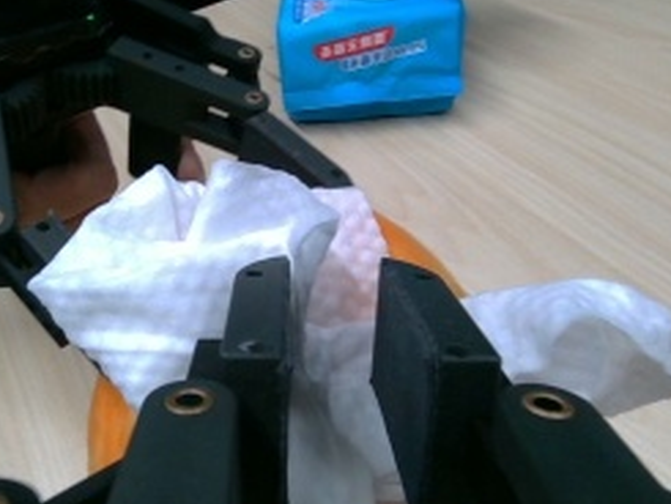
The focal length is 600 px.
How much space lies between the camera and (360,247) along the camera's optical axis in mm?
127

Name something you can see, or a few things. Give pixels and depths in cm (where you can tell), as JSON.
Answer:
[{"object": "crumpled white wipe", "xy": [160, 275], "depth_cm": 9.5}, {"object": "orange ball", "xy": [406, 247]}]

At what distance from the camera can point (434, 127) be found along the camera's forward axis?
0.386 m

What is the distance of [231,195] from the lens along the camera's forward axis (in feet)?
0.365

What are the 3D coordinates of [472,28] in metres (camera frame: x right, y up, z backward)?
(0.106, 0.175, -0.481)

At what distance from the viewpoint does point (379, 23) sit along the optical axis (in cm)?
35.9

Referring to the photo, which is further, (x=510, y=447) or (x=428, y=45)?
(x=428, y=45)

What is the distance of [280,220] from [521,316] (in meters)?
0.043

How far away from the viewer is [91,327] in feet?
0.322

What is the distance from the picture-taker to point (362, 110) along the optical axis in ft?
1.259

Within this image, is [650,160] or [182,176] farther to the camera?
[650,160]

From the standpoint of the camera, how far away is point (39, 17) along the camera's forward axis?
162 millimetres

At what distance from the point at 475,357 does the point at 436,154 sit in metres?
0.304

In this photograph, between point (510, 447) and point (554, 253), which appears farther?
point (554, 253)

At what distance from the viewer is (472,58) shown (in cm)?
44.8

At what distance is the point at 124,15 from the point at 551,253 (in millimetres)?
222

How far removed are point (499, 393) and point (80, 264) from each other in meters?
0.070

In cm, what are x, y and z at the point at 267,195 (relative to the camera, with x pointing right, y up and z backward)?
(-1.3, 1.1, -11.4)
